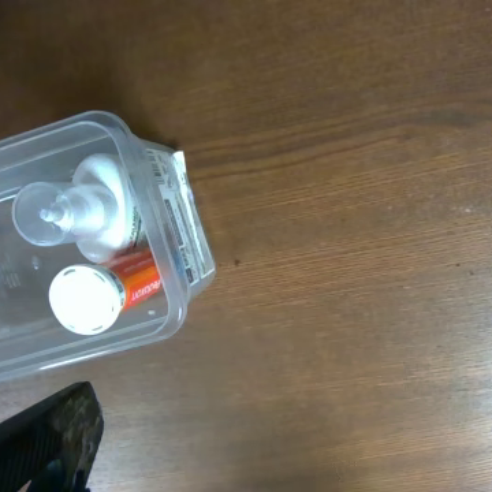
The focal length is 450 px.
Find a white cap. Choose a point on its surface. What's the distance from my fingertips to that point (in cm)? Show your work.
Where the fingertips would meet: at (310, 407), depth ~ 9.5 cm
White cap: at (86, 291), depth ~ 20.8 cm
Ahead = object depth - fingertip depth = 20.8 - 9.5 = 11.3 cm
Right of the fingertips ~ -10.6 cm
Down from the fingertips ~ -1.3 cm
Distance = sqrt(ahead**2 + right**2 + down**2) = sqrt(11.3**2 + (-10.6)**2 + (-1.3)**2) = 15.5 cm
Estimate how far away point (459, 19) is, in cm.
30.4
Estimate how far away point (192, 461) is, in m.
0.38
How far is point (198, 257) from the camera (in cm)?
30.8
